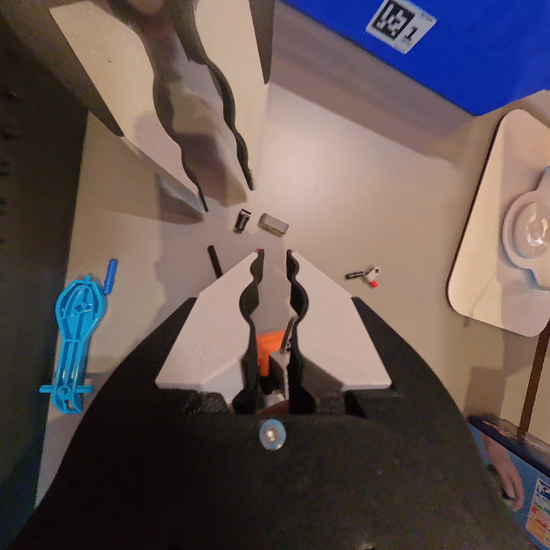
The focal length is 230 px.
The estimated depth of the surface at (127, 168) from the camera is 6.4 inches.
In terms of distance to the camera, between the surface at (126, 388) and the surface at (98, 301) the larger belongs to the surface at (98, 301).
The estimated depth of the surface at (400, 3) from the camera is 6.3 inches.
